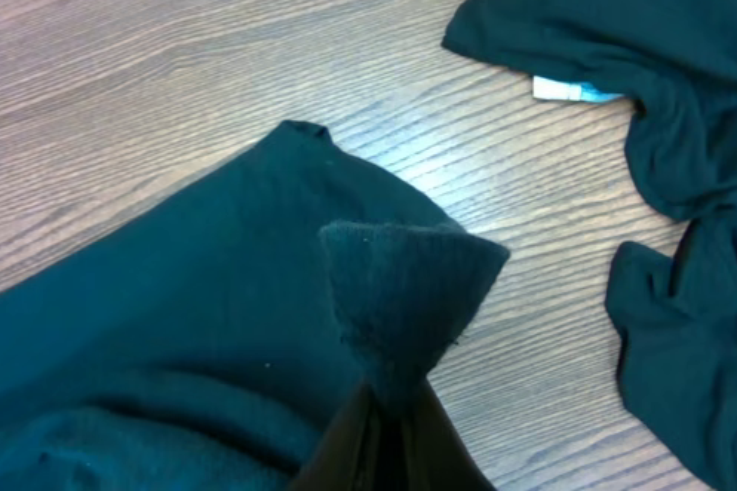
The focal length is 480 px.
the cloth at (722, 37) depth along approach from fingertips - 29 cm
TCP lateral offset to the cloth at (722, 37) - 23 cm right
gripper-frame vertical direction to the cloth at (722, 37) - up
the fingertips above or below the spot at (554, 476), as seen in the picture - above
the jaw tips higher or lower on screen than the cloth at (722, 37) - lower
